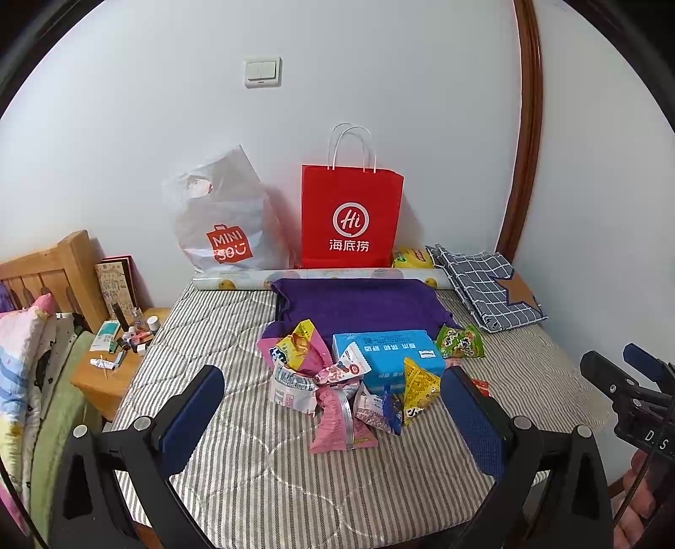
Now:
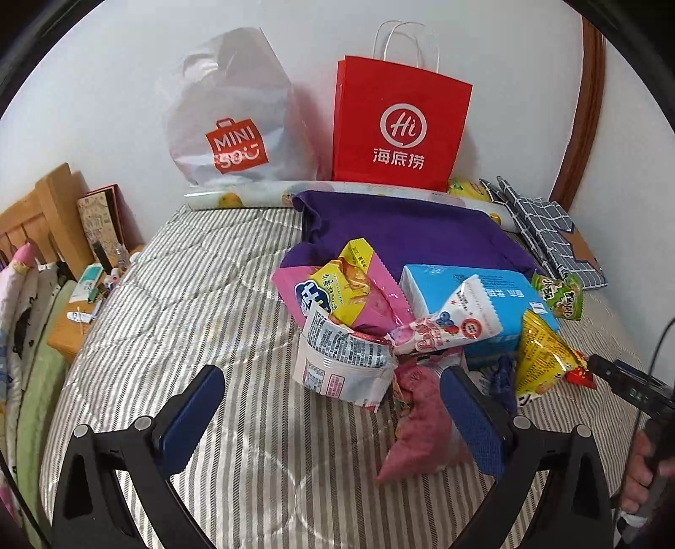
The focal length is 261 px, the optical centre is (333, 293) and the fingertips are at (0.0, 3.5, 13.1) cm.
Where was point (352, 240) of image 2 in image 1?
[302, 321]
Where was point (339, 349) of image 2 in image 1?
[290, 381]
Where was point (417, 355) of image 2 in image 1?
[329, 384]
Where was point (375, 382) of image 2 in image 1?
[310, 399]
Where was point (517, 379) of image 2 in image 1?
[404, 398]
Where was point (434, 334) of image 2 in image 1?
[338, 372]
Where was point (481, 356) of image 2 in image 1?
[380, 386]
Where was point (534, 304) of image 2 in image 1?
[424, 352]
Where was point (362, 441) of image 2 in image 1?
[305, 431]
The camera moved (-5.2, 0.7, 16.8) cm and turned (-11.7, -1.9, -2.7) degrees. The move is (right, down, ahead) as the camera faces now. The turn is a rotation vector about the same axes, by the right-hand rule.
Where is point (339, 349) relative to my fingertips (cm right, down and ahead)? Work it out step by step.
Same point in image 1: (290, 381)
Lens distortion: too large to triangulate
Depth ~ 16.2 cm
Right of the camera = (x - centre x) * depth / focal length = (339 - 333) * 16.2 / 261 = 0.4 cm
Down from the camera = (y - centre y) * depth / focal length = (349 - 293) * 16.2 / 261 = 3.5 cm
From the fingertips = (right, down, depth) - fingertips = (0.4, 3.5, 16.2) - (0.0, 3.5, 13.1) = (0.4, 0.0, 3.1) cm
Between the fingers? no
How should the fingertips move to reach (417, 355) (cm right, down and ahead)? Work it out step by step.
Same point in image 1: (329, 384)
Lens distortion: too large to triangulate
Depth ~ 16.0 cm
Right of the camera ~ 5.5 cm
Down from the camera ~ 4.0 cm
From the fingertips = (right, down, depth) - fingertips = (5.5, 4.0, 16.0) - (0.0, 3.5, 13.1) = (5.5, 0.5, 2.9) cm
Between the fingers? no
